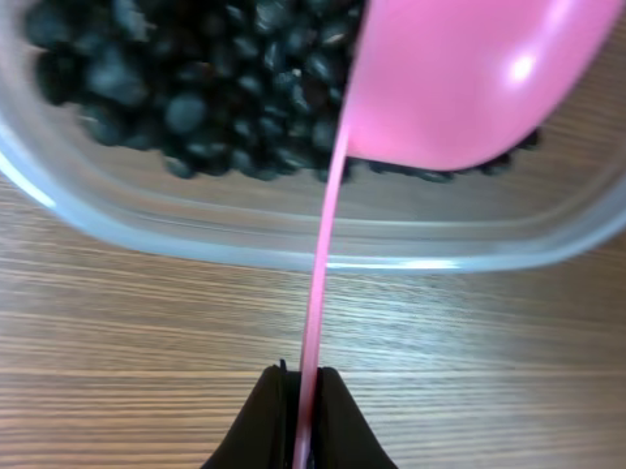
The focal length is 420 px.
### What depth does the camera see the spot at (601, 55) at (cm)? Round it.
I'd say 17 cm.

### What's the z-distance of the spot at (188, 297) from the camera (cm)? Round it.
18 cm.

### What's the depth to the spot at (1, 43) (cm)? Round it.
12 cm.

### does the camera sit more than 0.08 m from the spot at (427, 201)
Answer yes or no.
yes

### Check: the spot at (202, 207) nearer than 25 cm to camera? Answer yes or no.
yes

